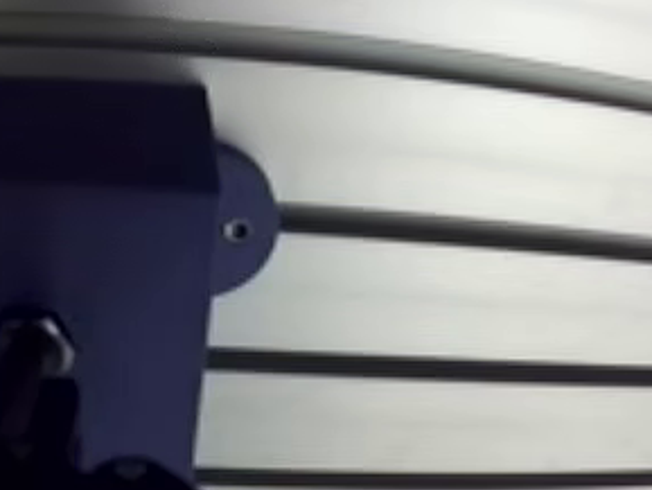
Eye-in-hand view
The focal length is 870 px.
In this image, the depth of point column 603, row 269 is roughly 273 mm.
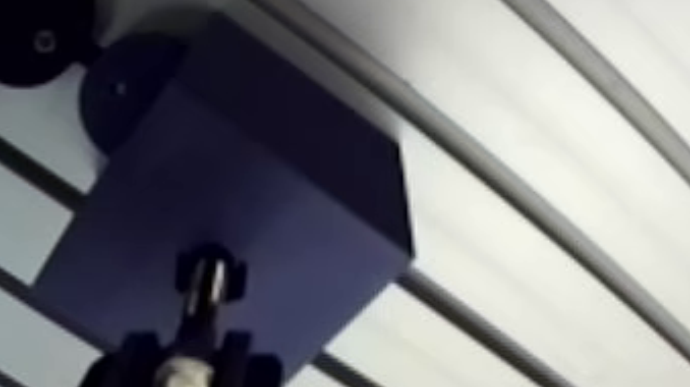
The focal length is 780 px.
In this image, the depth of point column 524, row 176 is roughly 261 mm.
